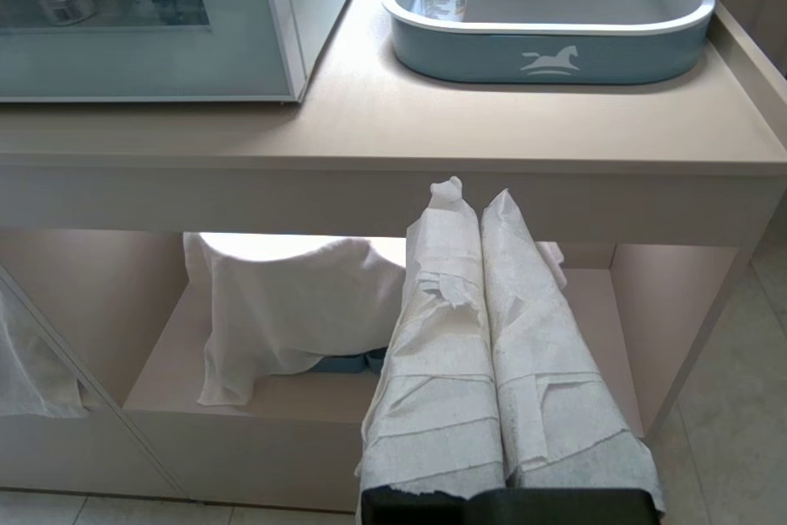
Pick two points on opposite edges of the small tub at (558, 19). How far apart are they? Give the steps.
True size ≈ 30.5 cm
Endpoints: (393, 19), (709, 19)
Size in pixels = 709 − 393 = 316 px
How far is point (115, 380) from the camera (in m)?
0.84
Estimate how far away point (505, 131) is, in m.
0.49
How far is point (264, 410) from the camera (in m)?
0.85
